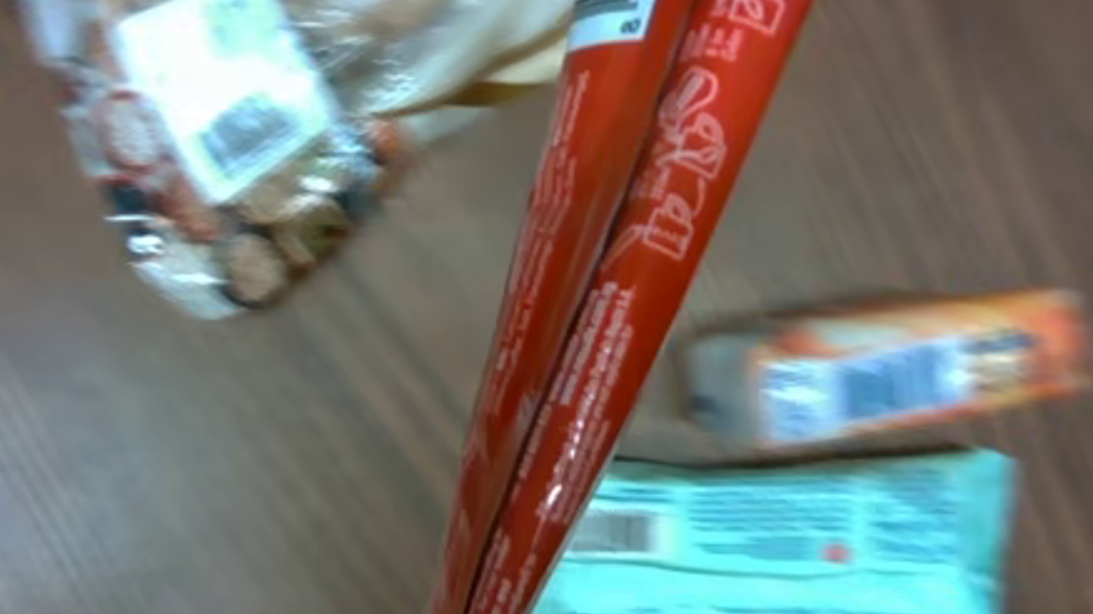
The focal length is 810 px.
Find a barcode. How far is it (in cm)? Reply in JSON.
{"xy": [253, 133], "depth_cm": 20.3}
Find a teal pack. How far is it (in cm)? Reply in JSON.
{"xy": [772, 597], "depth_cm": 21.3}
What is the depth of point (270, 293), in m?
0.219
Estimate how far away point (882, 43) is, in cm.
22.2
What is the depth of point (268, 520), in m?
0.238
